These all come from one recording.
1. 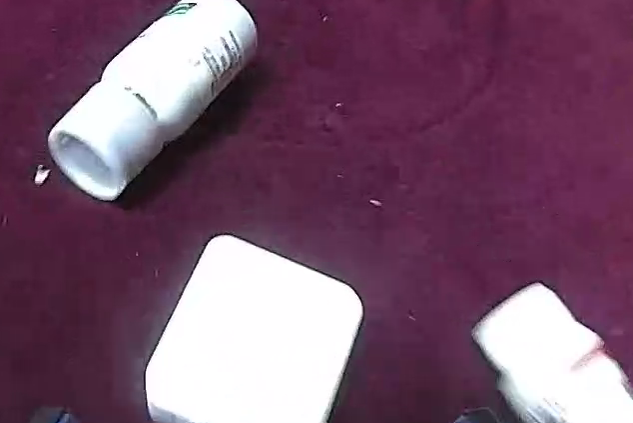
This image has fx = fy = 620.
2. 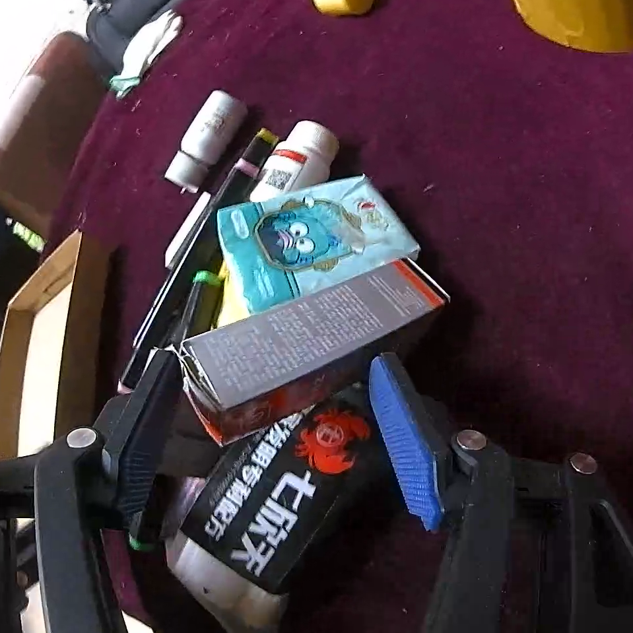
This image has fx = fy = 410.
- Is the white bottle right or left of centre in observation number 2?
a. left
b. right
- a
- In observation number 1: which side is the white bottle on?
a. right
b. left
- b
